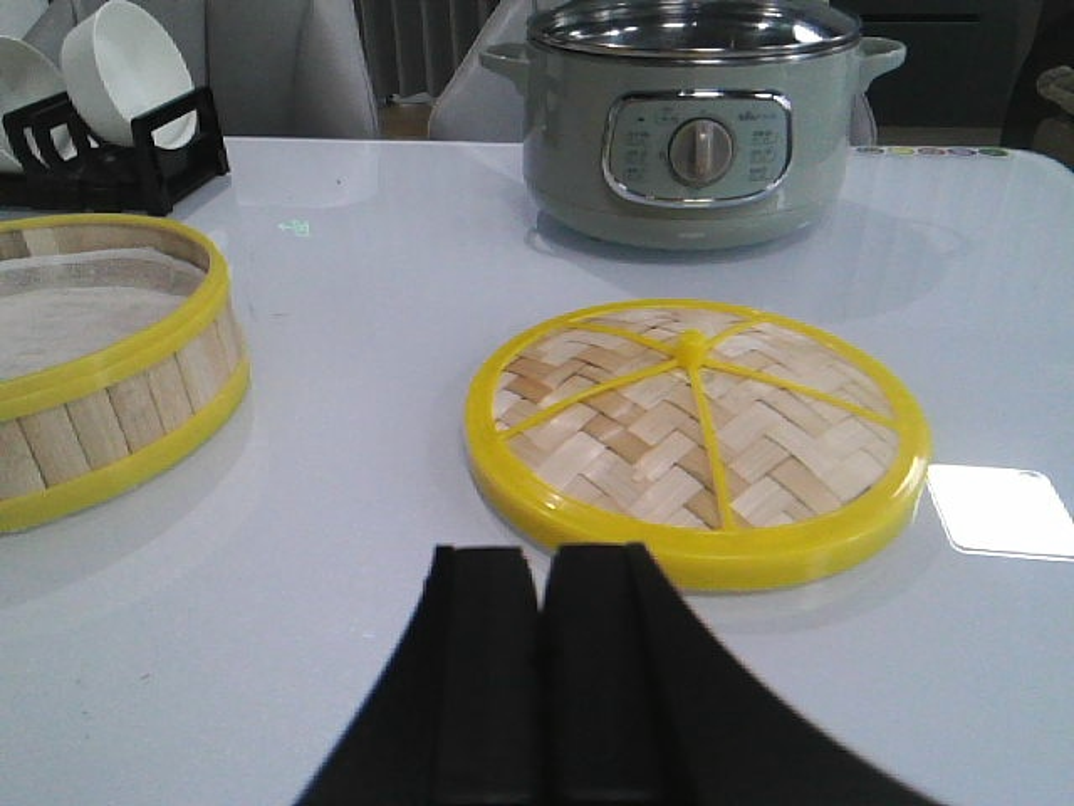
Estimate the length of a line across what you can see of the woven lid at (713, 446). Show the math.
True span: about 20.9 cm
Edge pixels: (470, 393), (918, 492)
Span in the image = sqrt((918 - 470)^2 + (492 - 393)^2) = 459 px
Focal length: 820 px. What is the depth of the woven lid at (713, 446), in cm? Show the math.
Depth = focal length * true span / span in the image = 820 * 20.9 / 459 = 37.3 cm
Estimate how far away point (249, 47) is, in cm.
98.8
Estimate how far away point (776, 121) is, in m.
0.530
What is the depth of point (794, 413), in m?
0.374
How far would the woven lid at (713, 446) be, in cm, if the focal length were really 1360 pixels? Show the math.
Depth = focal length * true span / span in the image = 1360 * 20.9 / 459 = 61.9 cm
